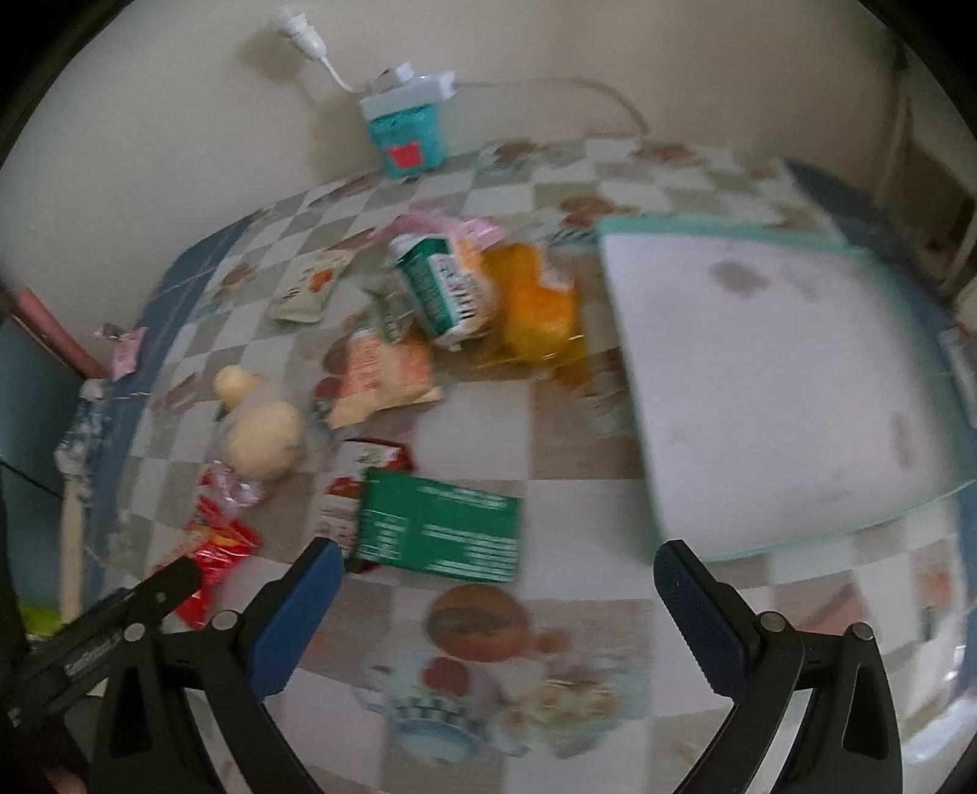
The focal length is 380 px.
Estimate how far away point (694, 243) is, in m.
0.237
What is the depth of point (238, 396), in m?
0.235
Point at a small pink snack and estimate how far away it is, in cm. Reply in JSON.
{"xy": [480, 233], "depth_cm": 25.5}
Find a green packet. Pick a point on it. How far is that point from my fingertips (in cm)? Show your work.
Where the fingertips would meet: at (498, 533), depth ≈ 12.9 cm
Green packet: at (415, 522), depth ≈ 15.4 cm
Forward = object depth - fingertip depth = 15.4 - 12.9 = 2.5 cm
Right of the fingertips ≈ -3.5 cm
Down from the fingertips ≈ 0.3 cm
Distance = sqrt(forward^2 + right^2 + down^2) = sqrt(2.5^2 + (-3.5)^2 + 0.3^2) = 4.3 cm
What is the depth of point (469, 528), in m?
0.160
